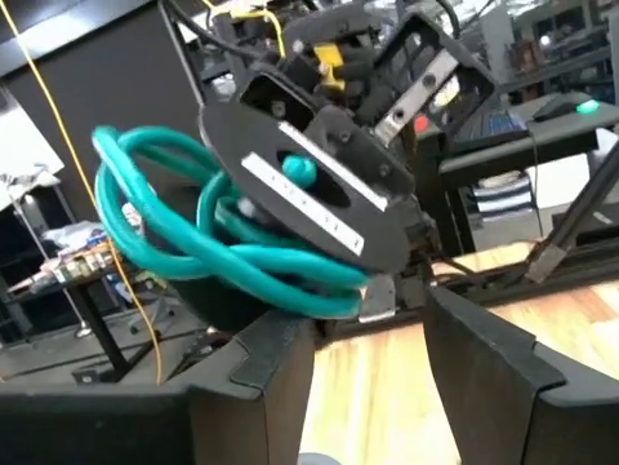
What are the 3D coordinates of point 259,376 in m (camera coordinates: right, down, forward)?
(-0.007, 0.021, 0.062)

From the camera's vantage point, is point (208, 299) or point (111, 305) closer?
point (208, 299)

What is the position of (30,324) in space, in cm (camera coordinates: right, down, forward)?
(-286.8, 94.9, 436.4)

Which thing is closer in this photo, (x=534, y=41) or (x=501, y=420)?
(x=501, y=420)

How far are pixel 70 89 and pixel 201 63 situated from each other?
42.63 inches

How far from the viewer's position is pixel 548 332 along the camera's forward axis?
439 mm

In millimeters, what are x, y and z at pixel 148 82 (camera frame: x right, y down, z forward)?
(-1286, -1206, 3402)

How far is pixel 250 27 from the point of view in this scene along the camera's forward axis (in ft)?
3.341

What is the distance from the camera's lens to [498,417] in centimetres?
6.7

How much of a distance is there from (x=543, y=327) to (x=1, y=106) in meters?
4.418

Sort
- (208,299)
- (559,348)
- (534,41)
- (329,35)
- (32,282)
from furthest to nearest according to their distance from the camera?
(534,41) > (32,282) > (559,348) > (329,35) > (208,299)

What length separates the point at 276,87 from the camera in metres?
0.230

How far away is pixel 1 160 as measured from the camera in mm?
3738

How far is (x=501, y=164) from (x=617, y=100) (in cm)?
77.3

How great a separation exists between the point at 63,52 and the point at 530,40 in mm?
3648

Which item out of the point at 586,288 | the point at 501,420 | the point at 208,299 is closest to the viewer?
the point at 501,420

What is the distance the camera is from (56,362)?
357.8 centimetres

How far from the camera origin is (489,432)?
0.070 meters

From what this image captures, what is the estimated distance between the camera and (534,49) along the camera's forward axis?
10.237 feet

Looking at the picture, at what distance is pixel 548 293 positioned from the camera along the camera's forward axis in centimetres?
50.3

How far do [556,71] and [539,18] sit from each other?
41.3 centimetres
